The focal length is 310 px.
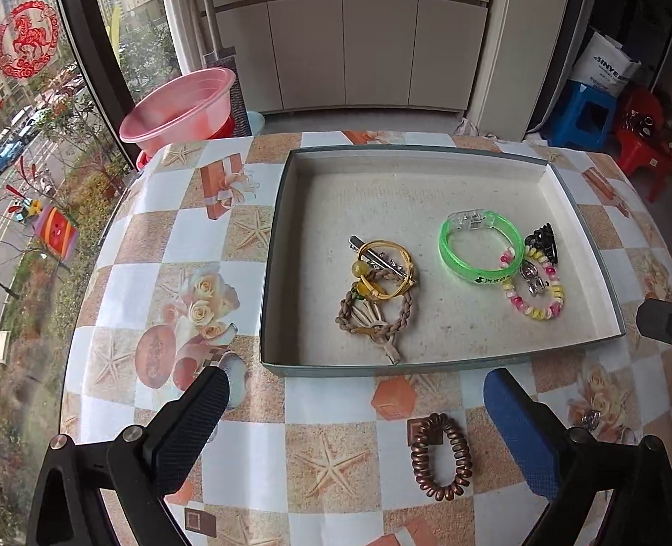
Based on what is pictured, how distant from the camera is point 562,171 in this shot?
310 millimetres

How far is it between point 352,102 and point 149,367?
137.6cm

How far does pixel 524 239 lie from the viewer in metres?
0.251

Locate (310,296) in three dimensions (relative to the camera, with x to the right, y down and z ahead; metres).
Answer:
(-0.020, 0.018, 0.239)

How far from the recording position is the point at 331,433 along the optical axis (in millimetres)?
187

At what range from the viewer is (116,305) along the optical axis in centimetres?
23.2

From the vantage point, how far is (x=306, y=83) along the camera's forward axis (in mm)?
1167

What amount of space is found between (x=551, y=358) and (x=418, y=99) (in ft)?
4.454

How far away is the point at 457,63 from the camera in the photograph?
3.343 ft

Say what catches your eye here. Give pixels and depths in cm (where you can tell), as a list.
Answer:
- beaded bracelet (535, 297)
- bench (332, 477): 17.1 cm
- shallow tray (584, 260): 22.6 cm
- green bangle (480, 252)
- copper spiral hair tie (441, 458)

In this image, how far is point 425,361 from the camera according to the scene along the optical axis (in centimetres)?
20.6

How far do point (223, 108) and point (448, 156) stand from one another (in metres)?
0.744

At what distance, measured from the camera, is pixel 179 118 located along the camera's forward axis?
2.086 feet

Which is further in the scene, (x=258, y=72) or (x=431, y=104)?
(x=431, y=104)

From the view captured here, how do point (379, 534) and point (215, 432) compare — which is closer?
point (379, 534)

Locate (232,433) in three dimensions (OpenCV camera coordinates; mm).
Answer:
(-75, 113, 186)

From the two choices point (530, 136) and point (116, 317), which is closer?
point (116, 317)

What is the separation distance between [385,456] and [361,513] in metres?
0.045
